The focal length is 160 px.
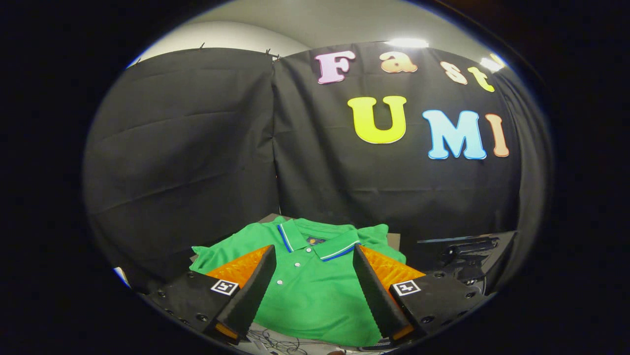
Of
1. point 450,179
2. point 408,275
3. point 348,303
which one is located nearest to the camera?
point 408,275

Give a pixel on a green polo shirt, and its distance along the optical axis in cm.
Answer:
(310, 286), 18.9 cm

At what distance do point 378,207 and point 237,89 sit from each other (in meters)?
1.123

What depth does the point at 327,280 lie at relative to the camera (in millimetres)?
198

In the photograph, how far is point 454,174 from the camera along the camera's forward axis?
63.5 centimetres

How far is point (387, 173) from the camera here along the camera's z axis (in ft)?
2.655

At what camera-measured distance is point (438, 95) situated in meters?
0.587

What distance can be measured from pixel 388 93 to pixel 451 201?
2.563 feet

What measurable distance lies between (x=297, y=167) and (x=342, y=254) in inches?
30.15

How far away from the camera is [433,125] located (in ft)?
2.111

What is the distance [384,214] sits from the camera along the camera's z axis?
2.770ft

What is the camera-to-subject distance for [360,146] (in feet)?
2.767

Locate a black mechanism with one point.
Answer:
[467,249]

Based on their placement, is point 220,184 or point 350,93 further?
point 350,93

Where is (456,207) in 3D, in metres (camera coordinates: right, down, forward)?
(0.763, 0.150, 0.646)

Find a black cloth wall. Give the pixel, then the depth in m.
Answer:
(197, 148), 0.571 m

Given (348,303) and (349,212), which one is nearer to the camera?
(348,303)

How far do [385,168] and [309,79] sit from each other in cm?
80.3

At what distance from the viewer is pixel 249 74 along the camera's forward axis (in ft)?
2.330

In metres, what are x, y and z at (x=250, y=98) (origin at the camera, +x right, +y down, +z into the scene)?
(-0.413, -0.580, 0.763)
